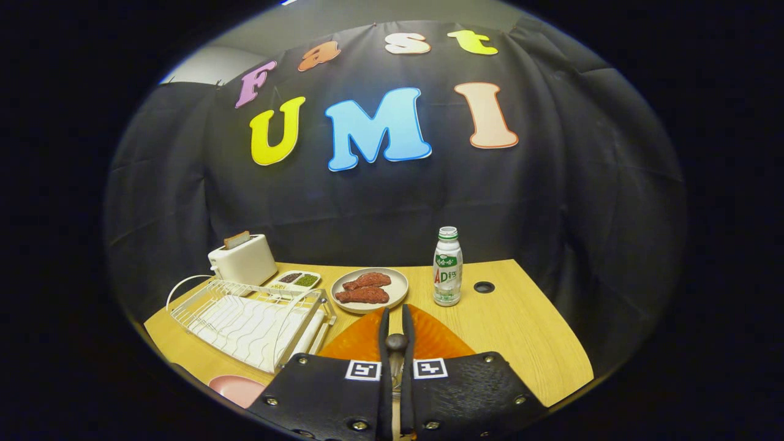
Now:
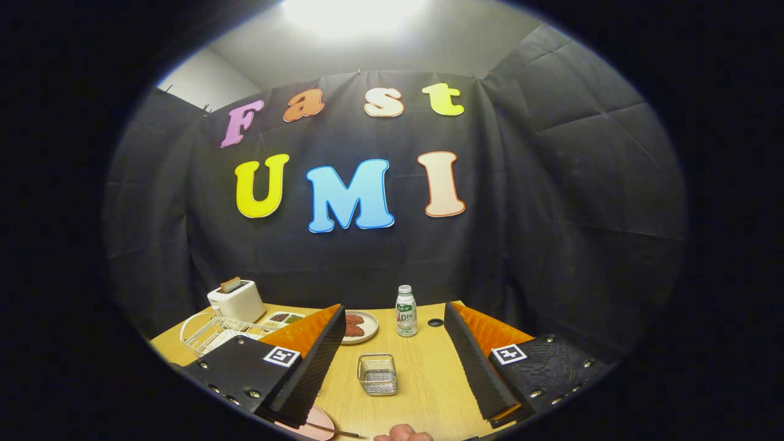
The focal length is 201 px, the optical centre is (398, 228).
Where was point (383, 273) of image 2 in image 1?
[419, 217]
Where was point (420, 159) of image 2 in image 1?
[457, 88]
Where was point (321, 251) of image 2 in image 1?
[343, 193]
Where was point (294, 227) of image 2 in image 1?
[312, 169]
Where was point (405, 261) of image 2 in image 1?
[446, 203]
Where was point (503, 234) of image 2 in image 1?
[561, 180]
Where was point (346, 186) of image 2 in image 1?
[371, 117]
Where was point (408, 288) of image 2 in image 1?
[452, 230]
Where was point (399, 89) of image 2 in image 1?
[421, 33]
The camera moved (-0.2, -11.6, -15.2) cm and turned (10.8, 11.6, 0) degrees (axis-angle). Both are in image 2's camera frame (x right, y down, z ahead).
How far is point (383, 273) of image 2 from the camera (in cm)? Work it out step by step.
Same point in image 1: (419, 217)
Lens distortion: too large to triangulate
Depth by eye ≈ 76.6 cm
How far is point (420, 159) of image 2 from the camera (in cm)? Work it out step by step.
Same point in image 1: (457, 88)
Lens distortion: too large to triangulate
Depth by eye ≈ 75.6 cm
